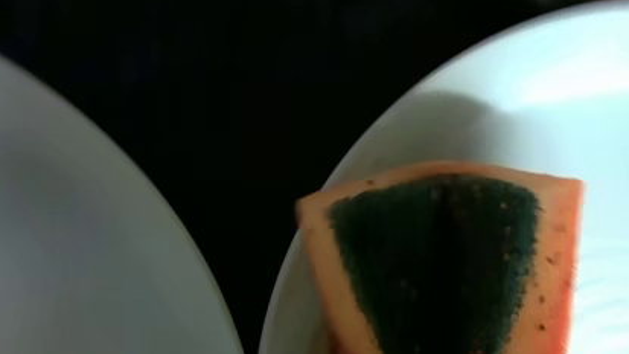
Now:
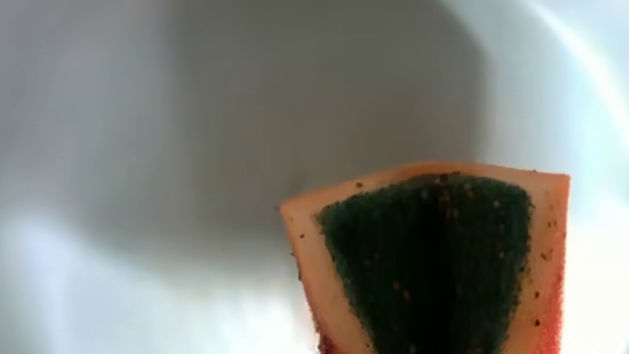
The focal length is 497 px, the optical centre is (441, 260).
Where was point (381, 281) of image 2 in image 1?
moved
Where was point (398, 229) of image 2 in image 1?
moved
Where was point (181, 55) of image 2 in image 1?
out of view
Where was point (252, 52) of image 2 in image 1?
out of view
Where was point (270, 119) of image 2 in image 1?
out of view
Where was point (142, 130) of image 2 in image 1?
out of view
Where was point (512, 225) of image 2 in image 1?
on the gripper
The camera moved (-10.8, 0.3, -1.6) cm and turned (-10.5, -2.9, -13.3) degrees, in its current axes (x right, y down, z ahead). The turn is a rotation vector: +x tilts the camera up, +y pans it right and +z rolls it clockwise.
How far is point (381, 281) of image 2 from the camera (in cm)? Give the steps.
Same point in image 1: it moved, so can't triangulate
Estimated depth ≈ 8.1 cm
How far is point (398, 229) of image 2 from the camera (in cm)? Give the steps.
Same point in image 1: it moved, so can't triangulate
Estimated depth ≈ 8.1 cm
